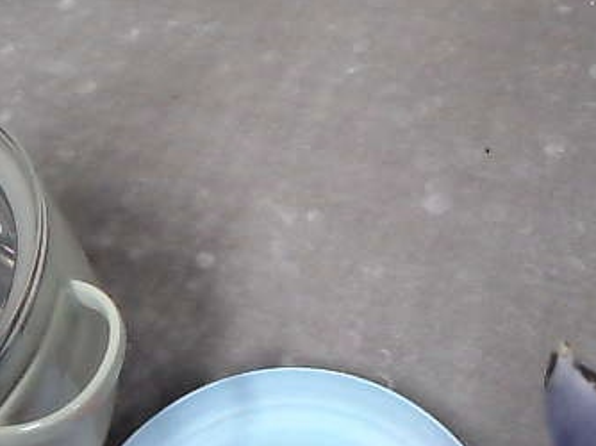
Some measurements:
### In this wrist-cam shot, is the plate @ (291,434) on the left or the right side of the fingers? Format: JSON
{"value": "right"}

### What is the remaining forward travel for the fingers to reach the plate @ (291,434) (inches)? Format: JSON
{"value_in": 8.7}

